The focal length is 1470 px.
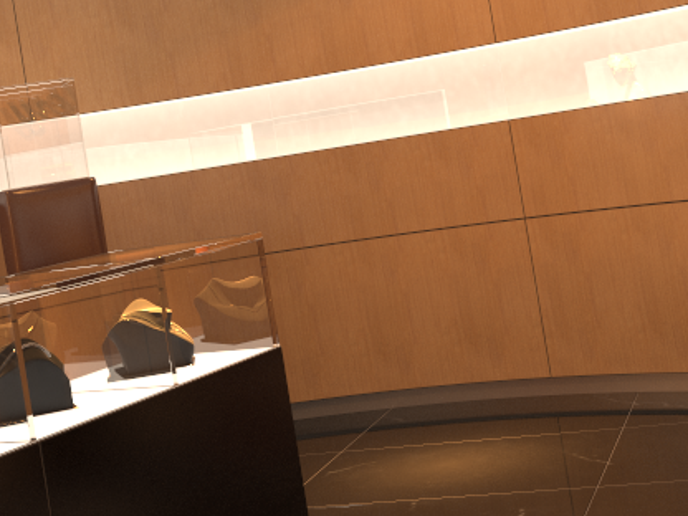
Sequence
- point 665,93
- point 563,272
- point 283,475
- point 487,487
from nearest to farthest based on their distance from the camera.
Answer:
1. point 283,475
2. point 487,487
3. point 665,93
4. point 563,272

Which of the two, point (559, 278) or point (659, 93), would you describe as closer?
point (659, 93)

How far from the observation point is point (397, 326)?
8010 millimetres

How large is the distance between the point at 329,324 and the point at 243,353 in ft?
11.5

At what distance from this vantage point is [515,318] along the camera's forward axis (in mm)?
7784

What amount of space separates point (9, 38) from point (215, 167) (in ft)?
4.37

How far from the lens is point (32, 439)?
12.0ft

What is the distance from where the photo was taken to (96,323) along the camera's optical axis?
12.9 ft

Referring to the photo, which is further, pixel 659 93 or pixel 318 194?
pixel 318 194

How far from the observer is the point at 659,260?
7.31 m

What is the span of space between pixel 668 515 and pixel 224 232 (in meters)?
3.44

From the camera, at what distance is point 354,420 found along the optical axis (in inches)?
312

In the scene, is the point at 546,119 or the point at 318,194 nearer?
the point at 546,119

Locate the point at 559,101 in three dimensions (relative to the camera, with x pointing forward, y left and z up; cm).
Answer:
(748, -109, 79)

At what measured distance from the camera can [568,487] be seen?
5.91m

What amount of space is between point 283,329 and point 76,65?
1.85 meters

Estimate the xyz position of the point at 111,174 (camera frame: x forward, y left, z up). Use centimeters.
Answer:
(799, 128, 46)

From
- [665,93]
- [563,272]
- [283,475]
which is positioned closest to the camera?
[283,475]

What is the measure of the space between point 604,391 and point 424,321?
3.28 feet

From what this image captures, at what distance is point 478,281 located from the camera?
309 inches

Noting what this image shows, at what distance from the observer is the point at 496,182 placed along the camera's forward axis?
7719 millimetres

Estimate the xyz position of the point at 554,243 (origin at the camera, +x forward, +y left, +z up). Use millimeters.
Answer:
(7619, -1074, 78)

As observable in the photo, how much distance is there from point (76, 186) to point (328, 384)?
188 centimetres
